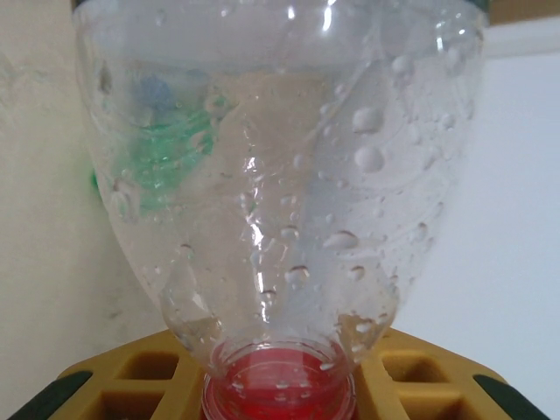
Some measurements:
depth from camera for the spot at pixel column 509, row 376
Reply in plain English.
Around 506 mm.
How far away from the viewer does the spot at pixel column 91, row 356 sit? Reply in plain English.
I'd say 325 mm.
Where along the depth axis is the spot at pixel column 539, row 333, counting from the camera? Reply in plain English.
Its depth is about 499 mm.
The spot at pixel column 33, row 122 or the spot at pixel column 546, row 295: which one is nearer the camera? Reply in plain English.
I'd say the spot at pixel column 33, row 122.
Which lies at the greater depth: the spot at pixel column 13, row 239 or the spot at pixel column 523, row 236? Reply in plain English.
The spot at pixel column 523, row 236, it's more distant.
